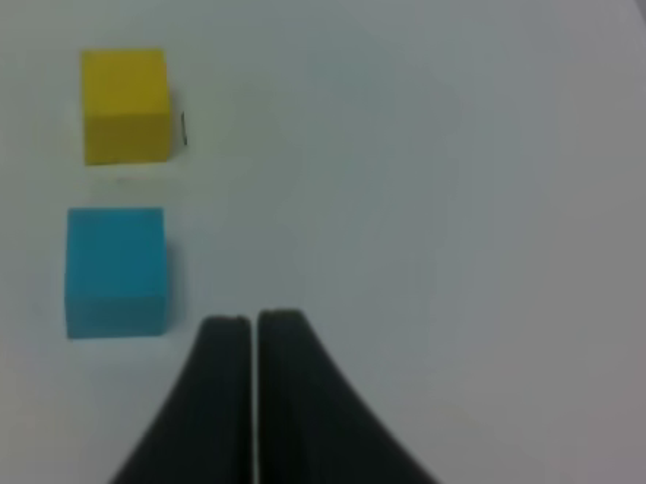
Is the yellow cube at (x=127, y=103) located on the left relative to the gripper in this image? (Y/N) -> Y
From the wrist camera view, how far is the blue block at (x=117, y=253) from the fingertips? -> Something like 23 centimeters.
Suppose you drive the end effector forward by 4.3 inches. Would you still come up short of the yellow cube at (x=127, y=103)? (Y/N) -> Y
